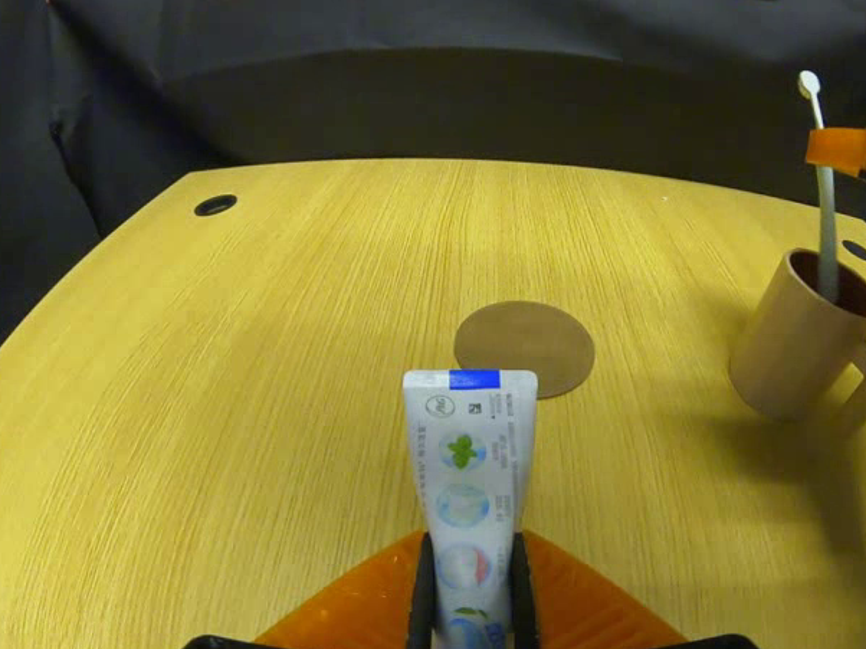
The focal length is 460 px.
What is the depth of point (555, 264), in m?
0.352
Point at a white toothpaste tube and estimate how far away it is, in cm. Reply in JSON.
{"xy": [468, 407], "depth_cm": 12.6}
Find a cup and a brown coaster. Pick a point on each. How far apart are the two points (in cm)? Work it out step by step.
Cup: pixel (807, 333), depth ≈ 20.6 cm
Brown coaster: pixel (520, 336), depth ≈ 29.0 cm
Gap in the image plane ≈ 15.4 cm
Depth gap = 29.0 - 20.6 = 8.4 cm
Straight-line distance = sqrt(gap in the image plane^2 + depth gap^2) = sqrt(15.4^2 + 8.4^2) = 17.5 cm
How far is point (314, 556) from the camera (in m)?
0.184
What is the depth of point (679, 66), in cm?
39.2
